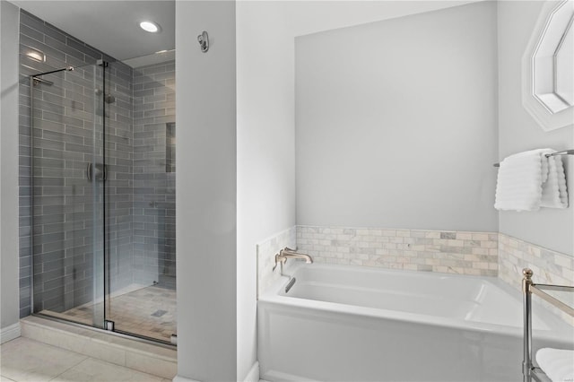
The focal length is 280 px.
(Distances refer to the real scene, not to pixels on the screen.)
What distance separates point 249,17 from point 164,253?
166 cm

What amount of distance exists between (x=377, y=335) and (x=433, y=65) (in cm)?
201

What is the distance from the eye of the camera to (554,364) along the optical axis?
960 mm

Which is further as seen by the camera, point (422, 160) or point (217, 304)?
point (422, 160)

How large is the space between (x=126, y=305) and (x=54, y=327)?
53cm

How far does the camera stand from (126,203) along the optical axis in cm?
214

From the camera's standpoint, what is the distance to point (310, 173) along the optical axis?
2514mm

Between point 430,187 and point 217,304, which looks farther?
point 430,187

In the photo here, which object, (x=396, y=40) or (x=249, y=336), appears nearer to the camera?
(x=249, y=336)

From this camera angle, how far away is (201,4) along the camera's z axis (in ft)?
4.92

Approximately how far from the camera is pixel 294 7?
7.21 feet

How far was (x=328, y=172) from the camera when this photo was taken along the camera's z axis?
2.46 metres

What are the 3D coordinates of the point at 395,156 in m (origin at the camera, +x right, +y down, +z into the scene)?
(0.88, -0.28, 2.28)

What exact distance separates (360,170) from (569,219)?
4.25 feet

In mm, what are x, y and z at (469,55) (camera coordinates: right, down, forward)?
(1380, -1027, 2105)

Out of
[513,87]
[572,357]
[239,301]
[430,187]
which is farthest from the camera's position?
[430,187]

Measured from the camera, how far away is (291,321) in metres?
1.62

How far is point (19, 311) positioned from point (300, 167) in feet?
8.26

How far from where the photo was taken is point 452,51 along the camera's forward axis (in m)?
2.14

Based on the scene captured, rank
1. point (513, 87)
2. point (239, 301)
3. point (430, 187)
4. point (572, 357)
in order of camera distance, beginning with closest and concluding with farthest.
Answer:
point (572, 357), point (239, 301), point (513, 87), point (430, 187)

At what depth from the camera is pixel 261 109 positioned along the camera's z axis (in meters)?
1.81

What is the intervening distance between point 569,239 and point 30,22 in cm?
395

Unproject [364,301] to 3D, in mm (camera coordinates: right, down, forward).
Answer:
(610, 871, 2189)
